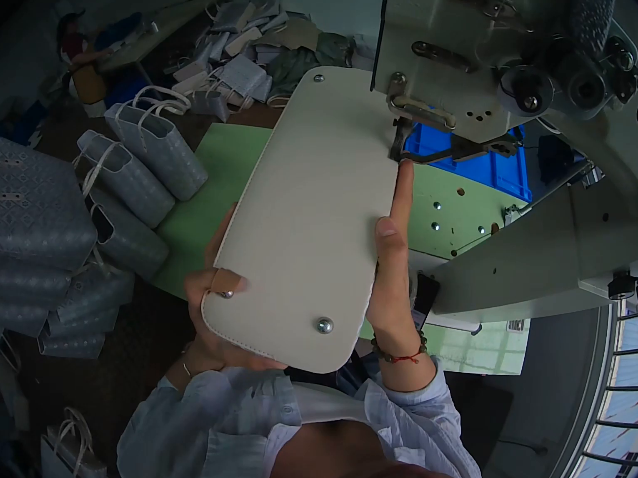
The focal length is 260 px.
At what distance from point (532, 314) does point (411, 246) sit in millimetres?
471

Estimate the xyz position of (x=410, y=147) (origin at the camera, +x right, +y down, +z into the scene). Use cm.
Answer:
(8.7, -8.7, 22.3)

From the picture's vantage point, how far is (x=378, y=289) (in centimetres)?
18.2

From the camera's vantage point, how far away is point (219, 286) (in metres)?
0.176

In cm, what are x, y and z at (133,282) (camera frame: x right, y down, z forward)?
(-53.2, 12.4, 58.5)

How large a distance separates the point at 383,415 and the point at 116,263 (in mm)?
691

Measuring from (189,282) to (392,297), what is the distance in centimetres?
15.4

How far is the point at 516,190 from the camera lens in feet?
2.370

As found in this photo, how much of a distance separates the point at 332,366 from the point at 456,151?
0.186m

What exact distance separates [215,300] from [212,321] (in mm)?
17

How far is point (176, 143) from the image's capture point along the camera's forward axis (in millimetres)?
510

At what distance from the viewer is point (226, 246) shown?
197 millimetres

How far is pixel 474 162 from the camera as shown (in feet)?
2.464

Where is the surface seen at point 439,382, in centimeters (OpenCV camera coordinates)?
(16.6, 20.0, 28.8)

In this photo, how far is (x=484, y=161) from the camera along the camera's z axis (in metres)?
0.753

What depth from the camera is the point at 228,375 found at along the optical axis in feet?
0.962

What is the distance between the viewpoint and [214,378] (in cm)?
26.8
